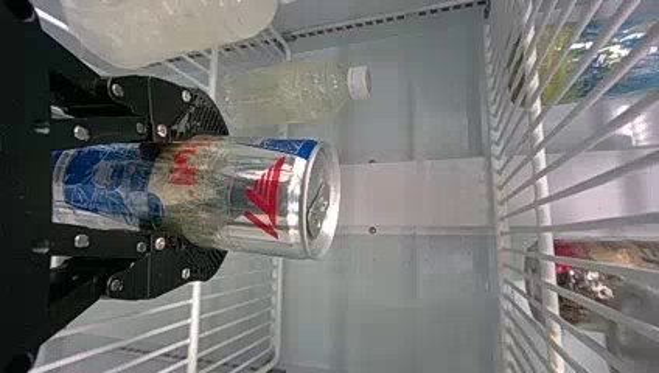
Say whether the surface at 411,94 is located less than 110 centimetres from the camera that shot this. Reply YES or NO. YES
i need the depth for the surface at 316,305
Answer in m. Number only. 0.462
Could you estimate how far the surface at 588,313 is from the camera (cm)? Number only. 21.9
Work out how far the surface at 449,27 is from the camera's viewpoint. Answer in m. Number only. 0.445
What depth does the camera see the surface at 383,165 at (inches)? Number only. 17.5
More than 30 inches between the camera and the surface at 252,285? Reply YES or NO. NO
